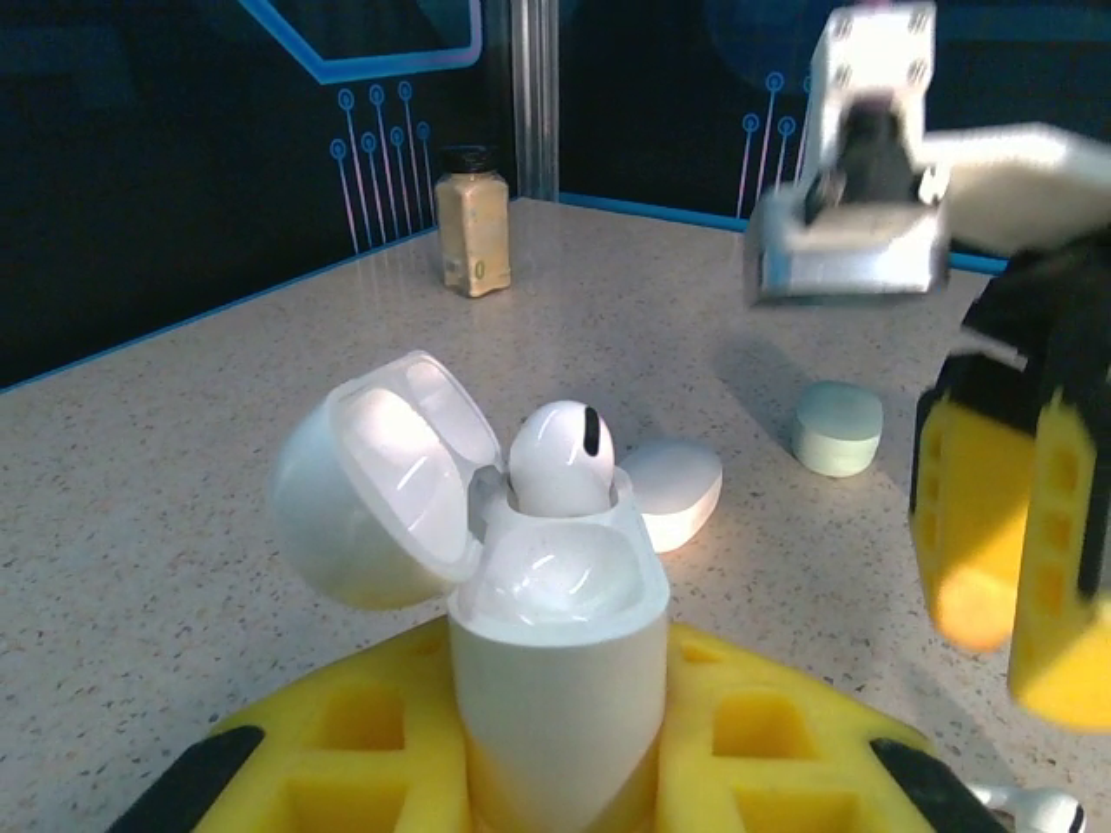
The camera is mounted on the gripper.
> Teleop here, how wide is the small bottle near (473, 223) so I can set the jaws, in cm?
5.2 centimetres
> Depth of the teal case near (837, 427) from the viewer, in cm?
31.6 centimetres
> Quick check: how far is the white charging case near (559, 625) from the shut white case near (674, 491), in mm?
223 millimetres
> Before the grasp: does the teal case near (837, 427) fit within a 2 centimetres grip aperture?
no
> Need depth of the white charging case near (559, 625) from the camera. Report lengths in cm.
5.8 centimetres
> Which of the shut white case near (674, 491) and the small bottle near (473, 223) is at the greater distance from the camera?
the small bottle
